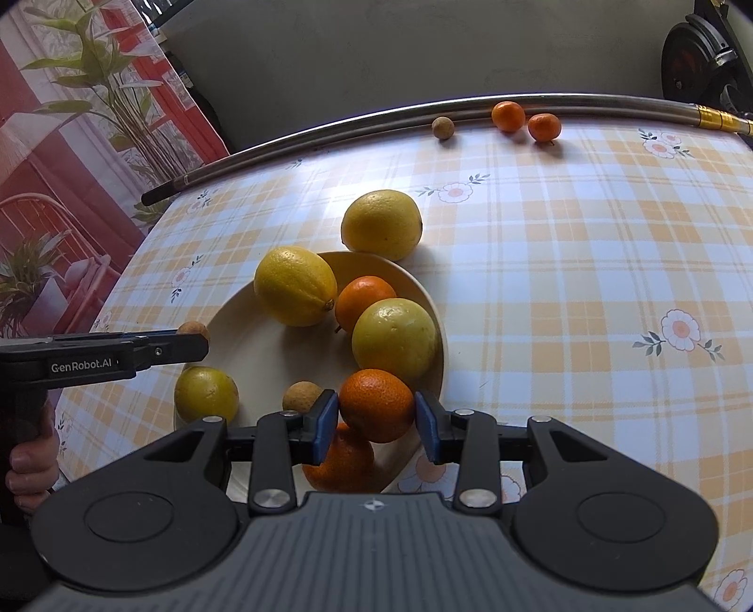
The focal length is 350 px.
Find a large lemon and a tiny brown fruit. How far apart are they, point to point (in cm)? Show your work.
Large lemon: at (295, 286), depth ≈ 21.9 cm
Tiny brown fruit: at (442, 127), depth ≈ 34.7 cm
Gap across the image ≈ 22.4 cm
Depth gap = 34.7 − 21.9 = 12.8 cm
Distance = √(gap across the image² + depth gap²) = √(22.4² + 12.8²) = 25.8 cm
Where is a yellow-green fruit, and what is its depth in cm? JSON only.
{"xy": [205, 394], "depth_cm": 20.3}
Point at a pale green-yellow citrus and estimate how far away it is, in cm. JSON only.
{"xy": [394, 334], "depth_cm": 18.0}
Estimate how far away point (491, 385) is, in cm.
19.1
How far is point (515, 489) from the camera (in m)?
0.14
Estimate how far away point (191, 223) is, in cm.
46.1
